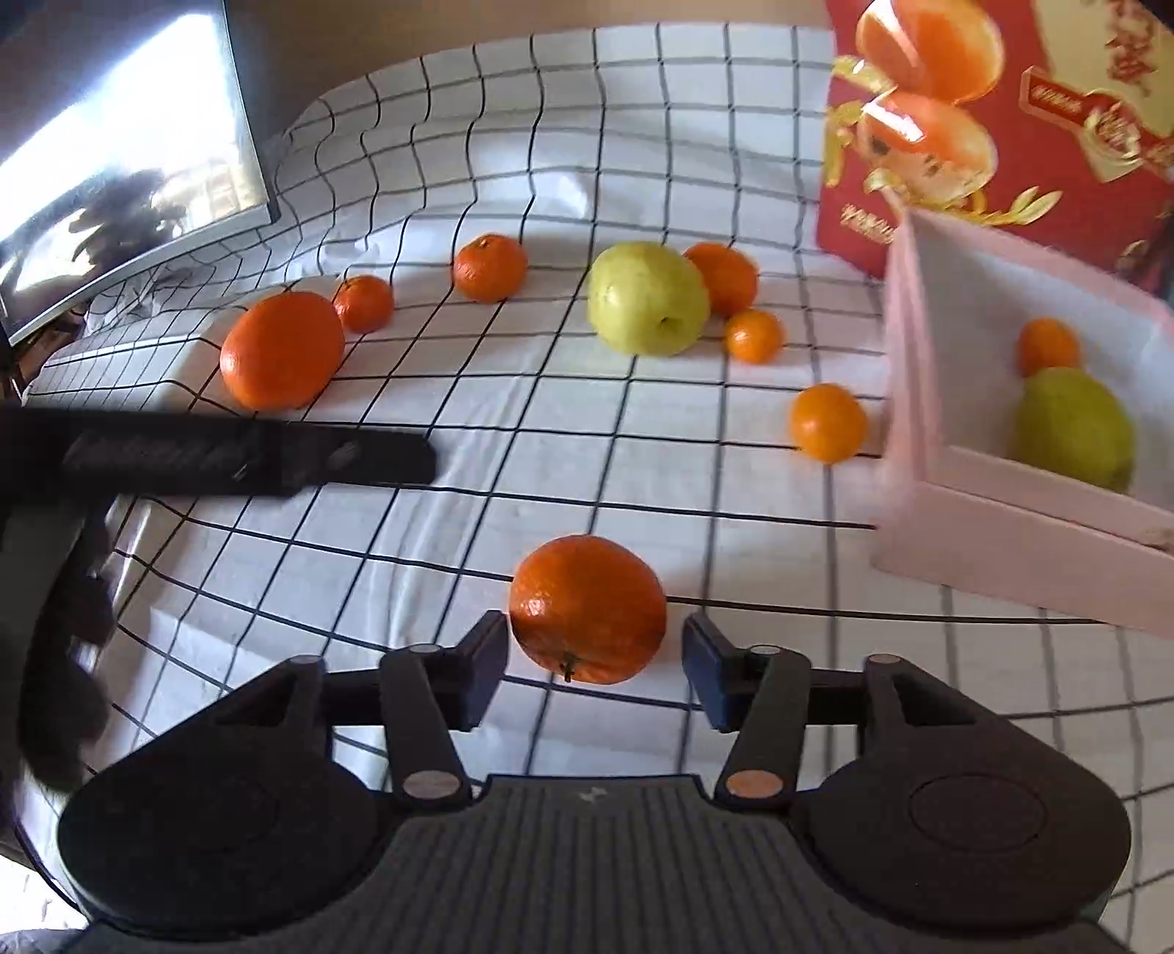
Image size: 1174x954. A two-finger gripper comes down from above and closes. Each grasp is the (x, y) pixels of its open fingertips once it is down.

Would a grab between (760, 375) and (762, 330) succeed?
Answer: Yes

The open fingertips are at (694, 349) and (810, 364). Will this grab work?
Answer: No

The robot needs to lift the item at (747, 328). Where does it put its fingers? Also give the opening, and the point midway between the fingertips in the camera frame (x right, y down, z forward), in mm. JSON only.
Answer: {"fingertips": [[752, 393], [786, 324]], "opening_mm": 64, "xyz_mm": [91, -69, 262]}

